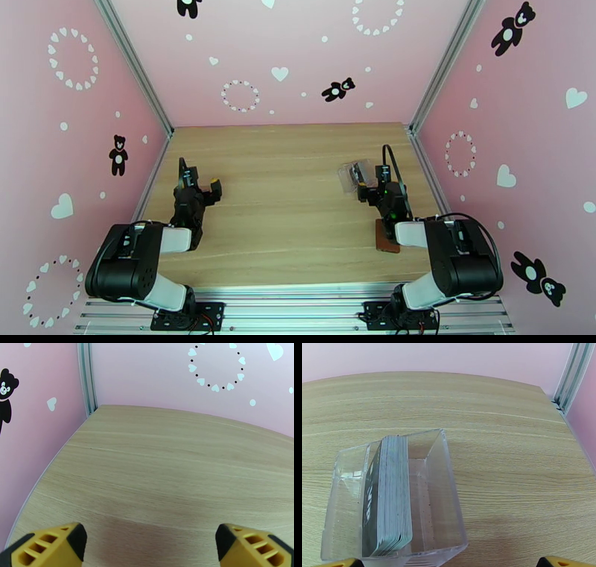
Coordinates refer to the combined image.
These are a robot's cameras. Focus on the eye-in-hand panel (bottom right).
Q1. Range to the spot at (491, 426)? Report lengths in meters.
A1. 0.291 m

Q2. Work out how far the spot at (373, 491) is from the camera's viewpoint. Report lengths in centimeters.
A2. 12.8 cm

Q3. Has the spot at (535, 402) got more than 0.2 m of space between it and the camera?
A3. yep

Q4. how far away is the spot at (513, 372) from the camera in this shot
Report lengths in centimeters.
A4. 40.4 cm

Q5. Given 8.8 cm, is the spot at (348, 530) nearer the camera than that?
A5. nope

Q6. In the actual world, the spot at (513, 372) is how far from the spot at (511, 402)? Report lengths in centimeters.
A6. 10.7 cm

